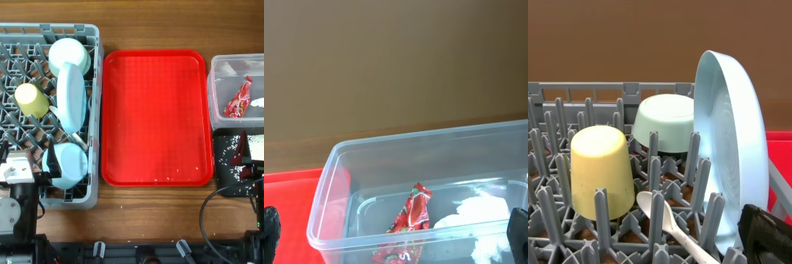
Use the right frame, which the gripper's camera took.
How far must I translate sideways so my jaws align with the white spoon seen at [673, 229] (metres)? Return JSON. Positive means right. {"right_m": 0.05}
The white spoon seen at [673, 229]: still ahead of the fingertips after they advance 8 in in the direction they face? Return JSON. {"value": false}
